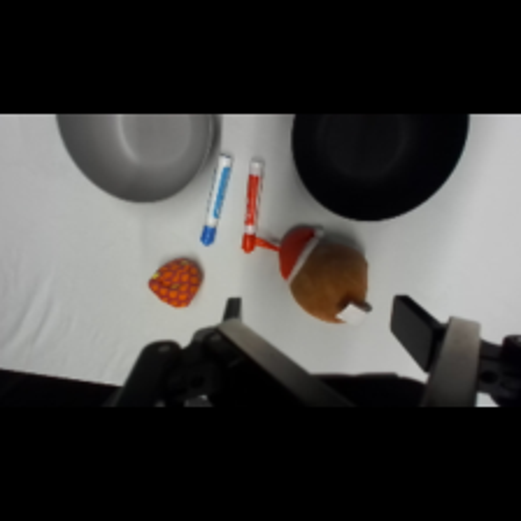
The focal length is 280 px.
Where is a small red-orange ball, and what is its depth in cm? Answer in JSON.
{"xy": [175, 280], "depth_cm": 39.1}
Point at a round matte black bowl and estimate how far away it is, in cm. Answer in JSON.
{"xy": [380, 163], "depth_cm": 35.4}
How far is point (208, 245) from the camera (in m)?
0.40
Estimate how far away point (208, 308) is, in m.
0.45
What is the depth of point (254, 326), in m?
0.46
